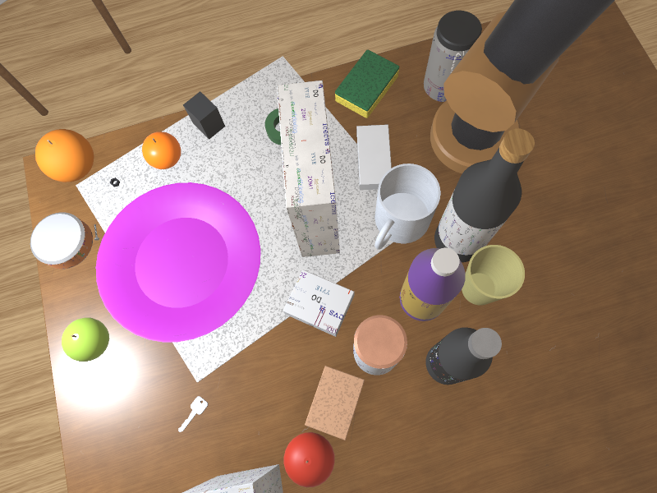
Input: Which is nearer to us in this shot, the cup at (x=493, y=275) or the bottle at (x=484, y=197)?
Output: The bottle is nearer.
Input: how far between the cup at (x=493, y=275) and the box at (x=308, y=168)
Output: Looks like 33.3 centimeters.
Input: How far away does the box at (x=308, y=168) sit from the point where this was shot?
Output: 61.8 centimeters, roughly.
